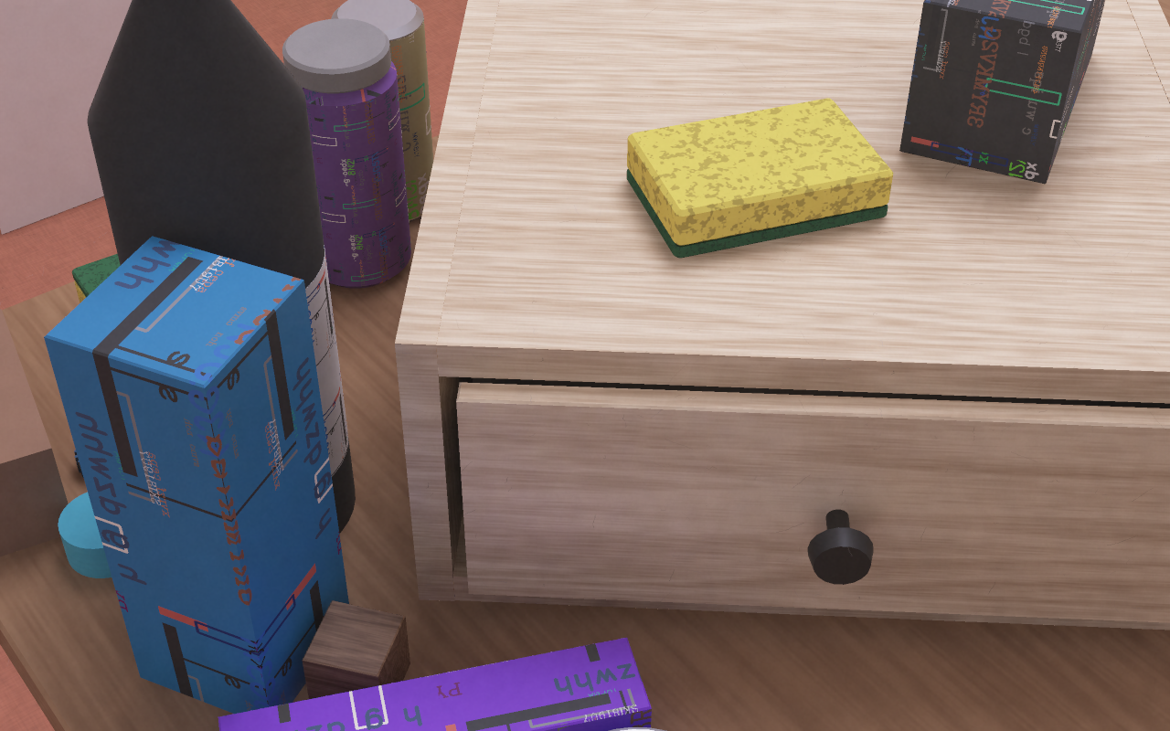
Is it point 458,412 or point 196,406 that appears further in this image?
point 458,412

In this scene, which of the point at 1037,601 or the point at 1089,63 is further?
the point at 1089,63

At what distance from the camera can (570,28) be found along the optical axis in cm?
85.4

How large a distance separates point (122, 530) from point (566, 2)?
0.389 meters

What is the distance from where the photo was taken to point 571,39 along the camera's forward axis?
84.5 centimetres

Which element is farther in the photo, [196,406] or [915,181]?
[915,181]

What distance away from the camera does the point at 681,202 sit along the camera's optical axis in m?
0.691

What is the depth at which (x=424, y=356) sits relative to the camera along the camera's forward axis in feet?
2.171

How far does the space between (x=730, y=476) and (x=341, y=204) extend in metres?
0.321

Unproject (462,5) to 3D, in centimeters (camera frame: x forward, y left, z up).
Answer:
(253.6, 19.4, 57.0)

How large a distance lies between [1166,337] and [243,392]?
14.76 inches

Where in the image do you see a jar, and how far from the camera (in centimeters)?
(355, 147), 87.2 centimeters

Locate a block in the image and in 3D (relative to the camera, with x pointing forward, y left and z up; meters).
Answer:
(356,651), at (0.696, 0.099, -0.124)

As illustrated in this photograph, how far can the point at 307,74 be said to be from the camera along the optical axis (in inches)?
33.30

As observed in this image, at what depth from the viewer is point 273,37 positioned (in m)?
2.457

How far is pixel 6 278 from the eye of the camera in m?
2.005

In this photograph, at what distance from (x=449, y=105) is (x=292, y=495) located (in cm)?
23.3

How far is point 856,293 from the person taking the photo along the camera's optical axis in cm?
68.5

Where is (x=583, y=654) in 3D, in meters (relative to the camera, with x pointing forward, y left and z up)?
(0.698, 0.001, -0.126)
